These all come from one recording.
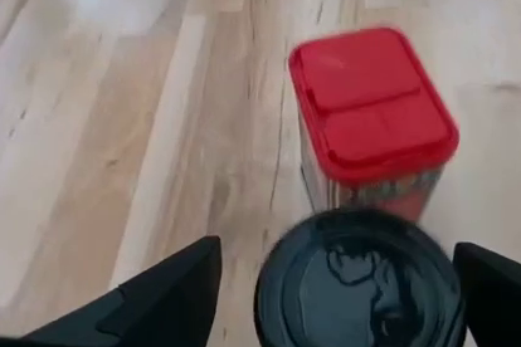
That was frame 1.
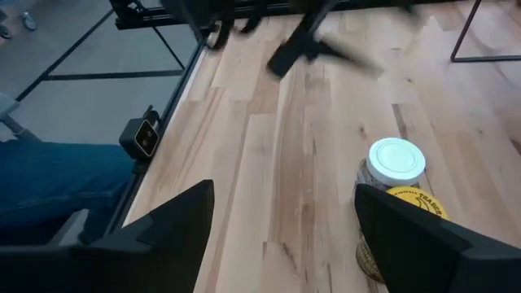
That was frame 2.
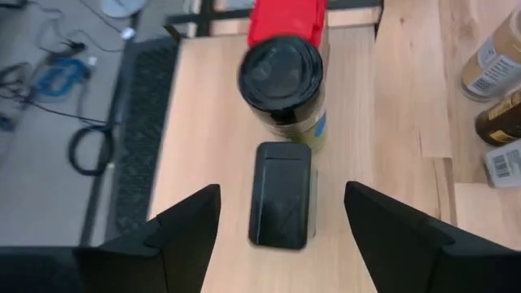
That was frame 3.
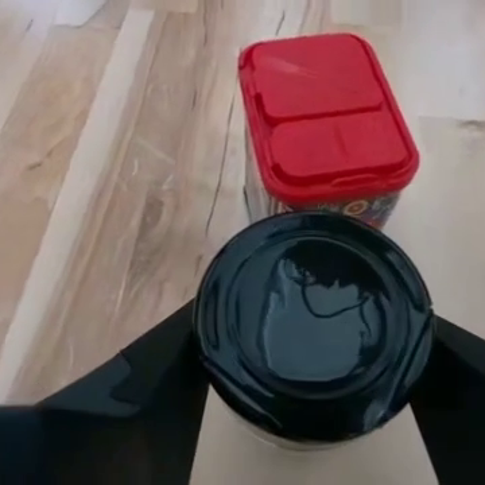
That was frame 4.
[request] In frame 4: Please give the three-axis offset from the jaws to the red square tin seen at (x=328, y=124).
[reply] Right 0.8 cm, up 4.4 cm, forward 4.1 cm.
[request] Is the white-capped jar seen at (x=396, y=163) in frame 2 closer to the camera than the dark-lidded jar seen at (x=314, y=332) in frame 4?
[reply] No.
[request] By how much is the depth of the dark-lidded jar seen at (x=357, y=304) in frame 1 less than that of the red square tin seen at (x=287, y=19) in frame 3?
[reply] 8.7 cm.
